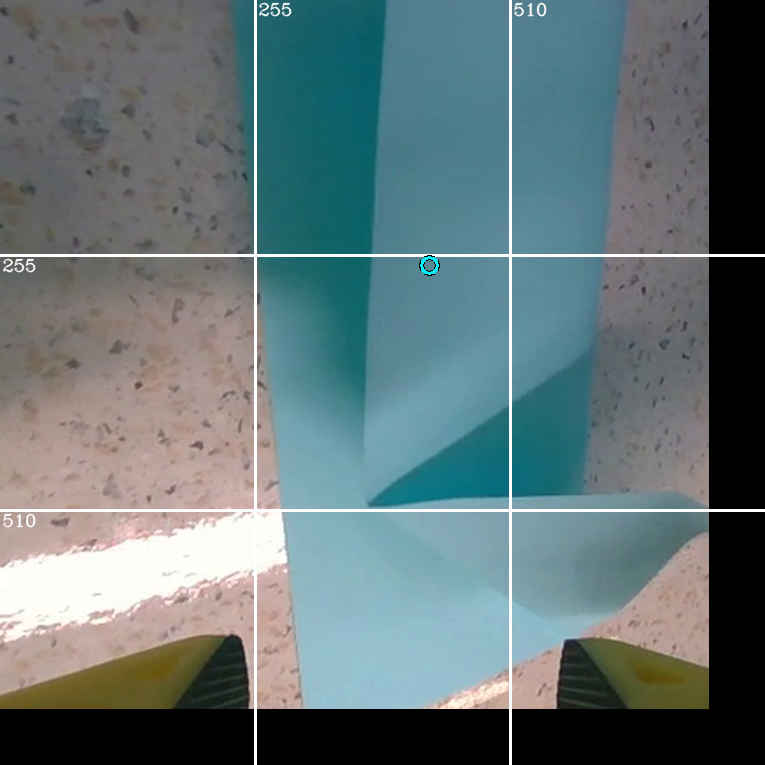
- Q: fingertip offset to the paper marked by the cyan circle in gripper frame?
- 0.2 inches to the right, 1.2 inches up, 3.8 inches forward.
